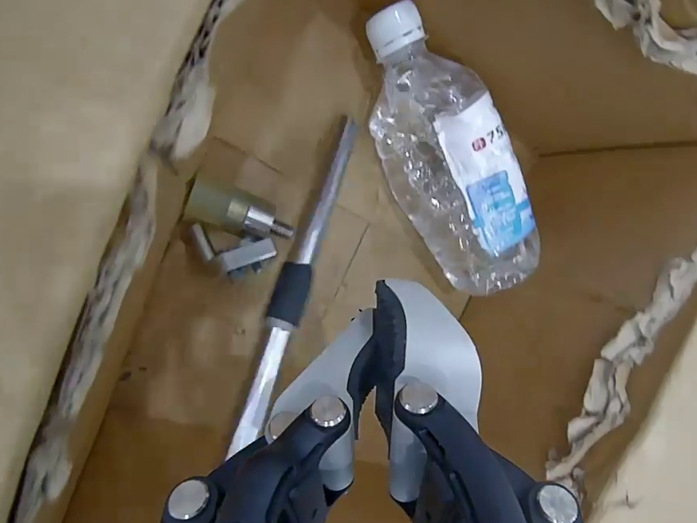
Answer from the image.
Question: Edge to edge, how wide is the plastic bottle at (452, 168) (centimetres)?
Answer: The physical width of the plastic bottle at (452, 168) comes out to 7.5 cm.

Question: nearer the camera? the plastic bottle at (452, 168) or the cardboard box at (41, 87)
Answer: From the camera's viewpoint, the closer of the plastic bottle at (452, 168) and the cardboard box at (41, 87) is the cardboard box.

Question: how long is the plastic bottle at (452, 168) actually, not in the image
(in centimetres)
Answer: Based on the photo, the length of the plastic bottle at (452, 168) is estimated at 17.7 cm.

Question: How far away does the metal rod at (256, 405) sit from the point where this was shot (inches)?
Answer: The metal rod at (256, 405) appears at a camera distance of 9.7 in.

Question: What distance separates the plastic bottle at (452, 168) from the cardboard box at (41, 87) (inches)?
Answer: Measured in 3D, the distance from the plastic bottle at (452, 168) to the cardboard box at (41, 87) is 7.4 in.

